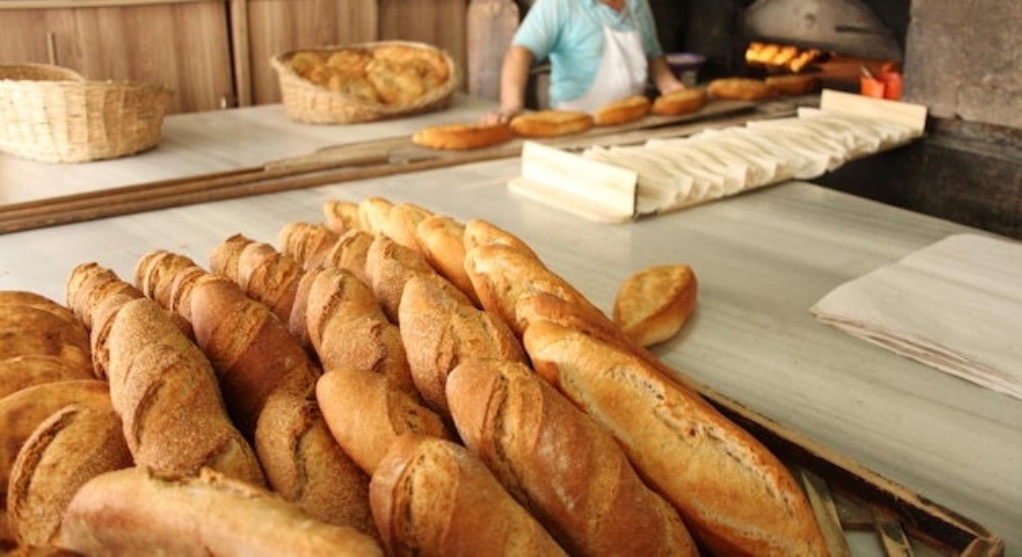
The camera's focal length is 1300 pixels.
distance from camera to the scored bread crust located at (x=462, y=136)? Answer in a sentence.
In camera coordinates, the scored bread crust located at (x=462, y=136) has a depth of 11.3 ft.

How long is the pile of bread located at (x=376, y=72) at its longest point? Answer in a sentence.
The length of the pile of bread located at (x=376, y=72) is about 1.6 ft.

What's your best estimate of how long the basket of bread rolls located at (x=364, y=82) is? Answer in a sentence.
From one end to the other, the basket of bread rolls located at (x=364, y=82) is roughly 1.7 ft.

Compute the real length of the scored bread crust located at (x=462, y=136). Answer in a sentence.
The actual length of the scored bread crust located at (x=462, y=136) is close to 0.9 ft.

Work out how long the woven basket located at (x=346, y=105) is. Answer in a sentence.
Judging from the image, the woven basket located at (x=346, y=105) is about 1.6 ft long.

